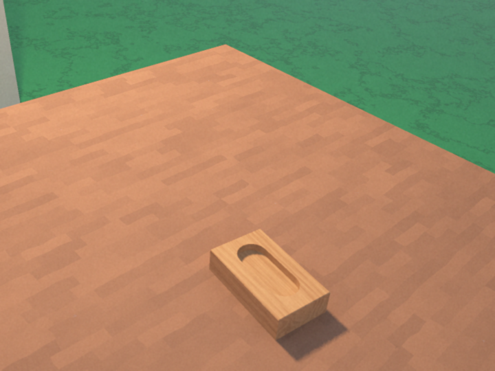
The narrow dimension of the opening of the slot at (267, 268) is 2.1 cm.
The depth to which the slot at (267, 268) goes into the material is 0.6 cm.
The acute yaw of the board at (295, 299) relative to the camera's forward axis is 40 deg.
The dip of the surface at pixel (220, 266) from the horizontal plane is 90 deg.
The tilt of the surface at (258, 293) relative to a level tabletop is 1 deg.
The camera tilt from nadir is 54 deg.
